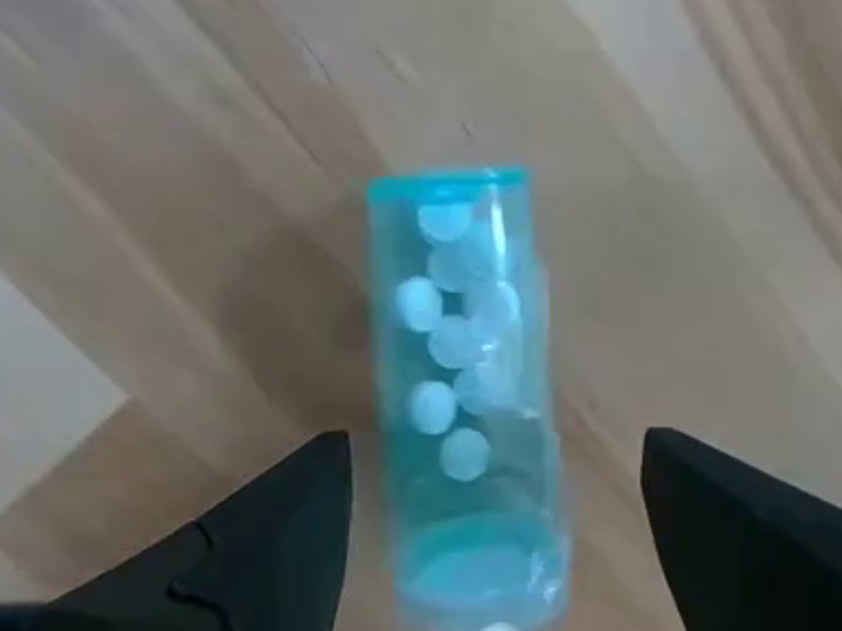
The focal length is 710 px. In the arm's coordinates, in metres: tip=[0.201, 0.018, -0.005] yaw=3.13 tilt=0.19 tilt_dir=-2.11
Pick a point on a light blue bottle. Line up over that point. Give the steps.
Light blue bottle: at (465, 456)
Where the gripper would land: (510, 457)
Error right in the image ≈ -0.008 m
Error up in the image ≈ 0.004 m
Image right, in the arm's axes = (cos(yaw), sin(yaw)) = (cos(3.13), sin(3.13)) = (-1.000, 0.012)
Image up, in the arm's axes = (-sin(yaw), cos(yaw)) = (-0.012, -1.000)
Move = error right * image right + error up * image up = -0.008 * (-1.000, 0.012) + 0.004 * (-0.012, -1.000) = (0.008, -0.004) m
New position = tip + move = (0.201, 0.018) + (0.008, -0.004) = (0.209, 0.014) m
Distance to move = sqrt(0.008^2 + (-0.004)^2) = 0.009 m
Lined up to begin with (within 0.02 m)? 0.009 < 0.02, so yes
